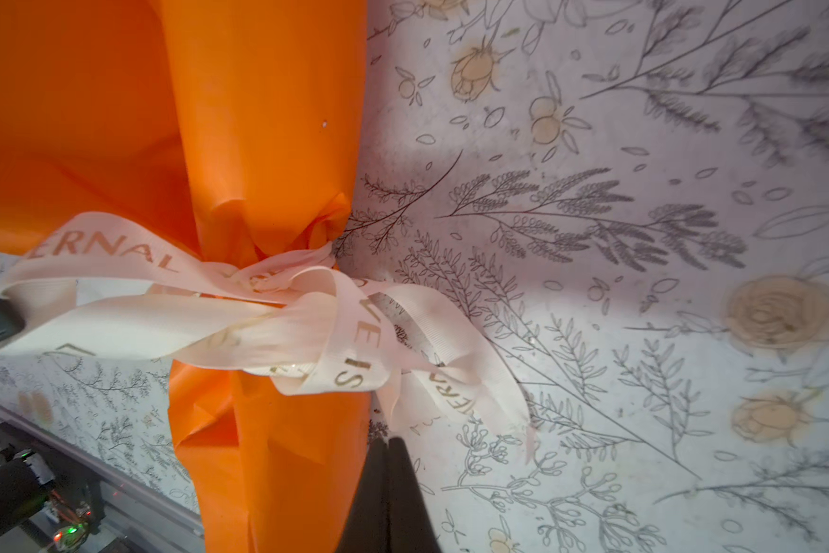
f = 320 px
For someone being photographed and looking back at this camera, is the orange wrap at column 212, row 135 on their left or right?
Right.
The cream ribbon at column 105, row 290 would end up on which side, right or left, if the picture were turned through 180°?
Right.
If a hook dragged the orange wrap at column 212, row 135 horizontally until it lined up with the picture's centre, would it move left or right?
Right.
